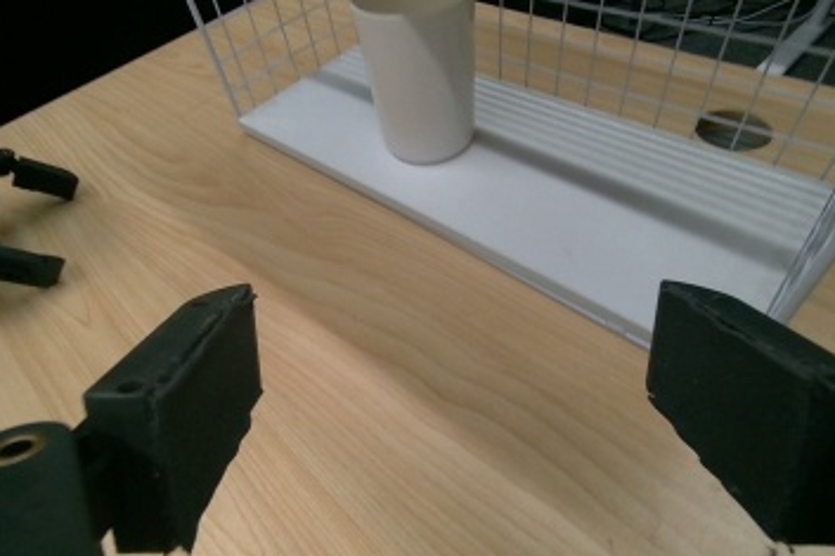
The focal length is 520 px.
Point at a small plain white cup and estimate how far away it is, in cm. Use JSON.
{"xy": [419, 76], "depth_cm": 29.9}
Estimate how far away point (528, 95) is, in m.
0.389
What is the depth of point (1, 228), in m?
0.396
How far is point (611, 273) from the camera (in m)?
0.275
